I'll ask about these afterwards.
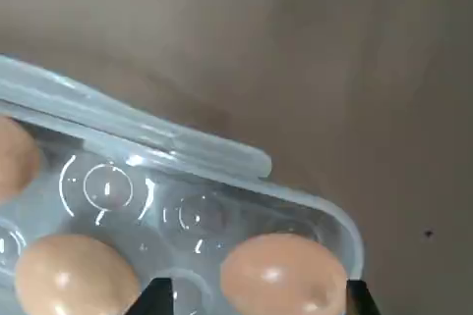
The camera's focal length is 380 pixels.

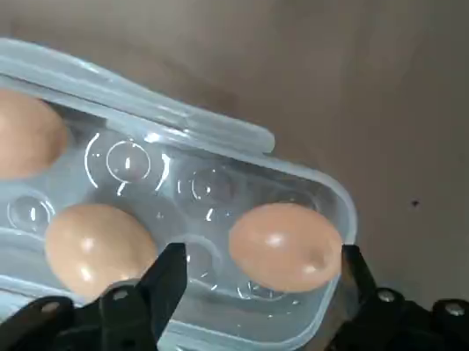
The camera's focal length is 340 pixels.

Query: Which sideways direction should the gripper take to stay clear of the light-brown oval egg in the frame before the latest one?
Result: right
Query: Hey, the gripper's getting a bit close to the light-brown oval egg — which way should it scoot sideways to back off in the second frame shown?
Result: right
